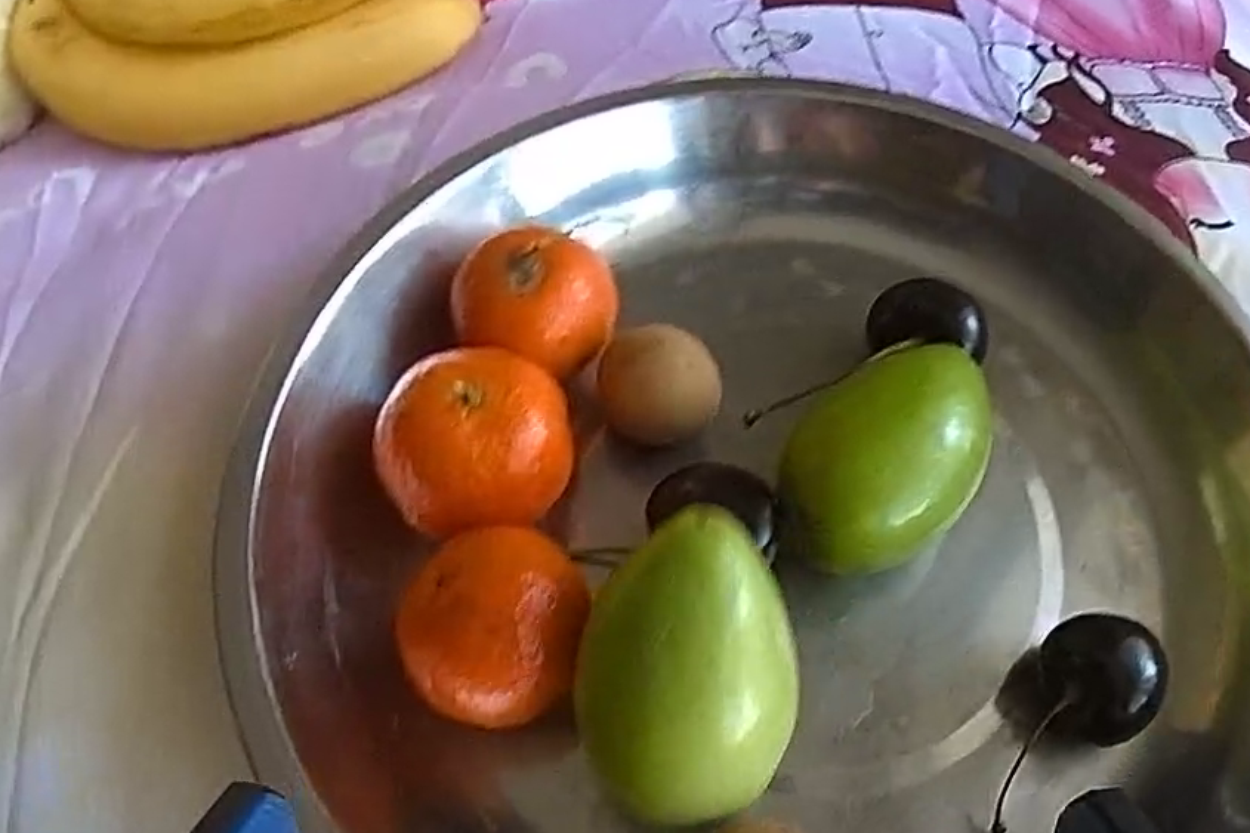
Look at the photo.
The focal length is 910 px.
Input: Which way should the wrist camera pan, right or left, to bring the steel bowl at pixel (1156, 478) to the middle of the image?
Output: right
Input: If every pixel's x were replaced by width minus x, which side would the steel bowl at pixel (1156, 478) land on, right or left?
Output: left
